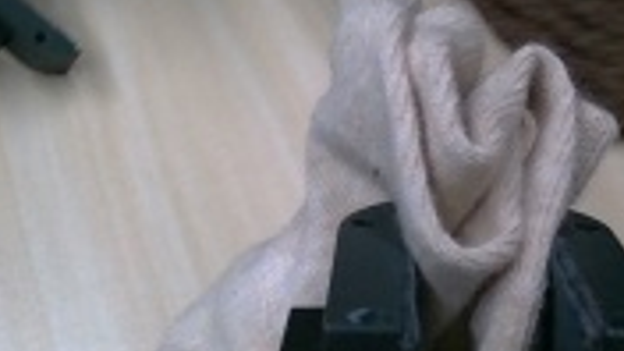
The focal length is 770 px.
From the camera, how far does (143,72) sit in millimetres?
270

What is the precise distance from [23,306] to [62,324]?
1.4cm

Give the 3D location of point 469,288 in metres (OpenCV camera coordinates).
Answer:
(0.018, 0.013, 0.085)

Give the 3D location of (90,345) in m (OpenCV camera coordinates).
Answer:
(-0.059, 0.046, 0.212)

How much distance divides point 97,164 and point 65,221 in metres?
0.021

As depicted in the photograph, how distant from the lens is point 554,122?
0.090m

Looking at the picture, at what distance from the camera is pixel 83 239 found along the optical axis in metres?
0.233

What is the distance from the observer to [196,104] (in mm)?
258

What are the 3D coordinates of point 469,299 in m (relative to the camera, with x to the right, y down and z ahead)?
(0.018, 0.014, 0.087)

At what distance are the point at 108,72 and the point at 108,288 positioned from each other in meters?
0.085

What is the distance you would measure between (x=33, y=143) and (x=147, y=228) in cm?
5.5

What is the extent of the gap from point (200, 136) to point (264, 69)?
0.033m

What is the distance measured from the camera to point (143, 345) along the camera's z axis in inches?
8.26

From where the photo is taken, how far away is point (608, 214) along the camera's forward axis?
0.212 m

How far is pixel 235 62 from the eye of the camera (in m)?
0.268

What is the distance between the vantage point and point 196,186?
0.784 ft

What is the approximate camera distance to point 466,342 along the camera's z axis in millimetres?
87
